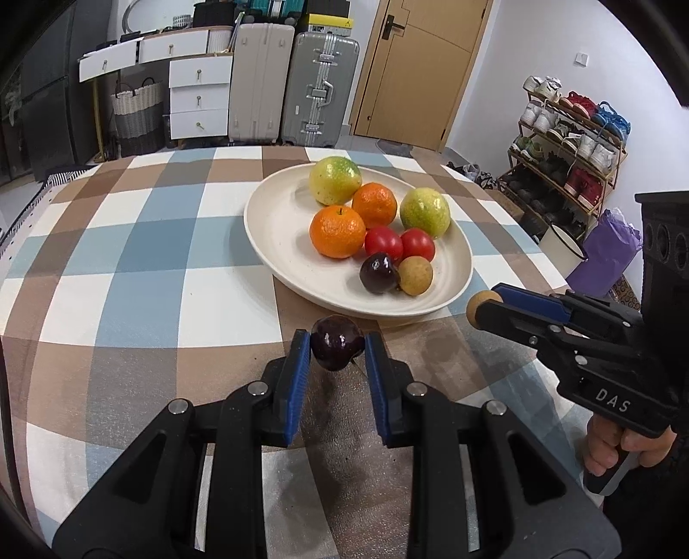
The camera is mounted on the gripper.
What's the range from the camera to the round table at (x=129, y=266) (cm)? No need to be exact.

About 20 centimeters from the camera.

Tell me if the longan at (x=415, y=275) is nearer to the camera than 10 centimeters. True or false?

False.

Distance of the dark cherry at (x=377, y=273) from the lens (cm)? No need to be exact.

About 22 centimeters.

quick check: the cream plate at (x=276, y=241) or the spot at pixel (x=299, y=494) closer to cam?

the spot at pixel (x=299, y=494)

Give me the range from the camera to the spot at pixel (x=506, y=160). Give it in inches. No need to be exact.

Roughly 77 inches from the viewpoint.

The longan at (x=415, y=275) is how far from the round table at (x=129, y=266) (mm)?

The distance is about 270 millimeters.

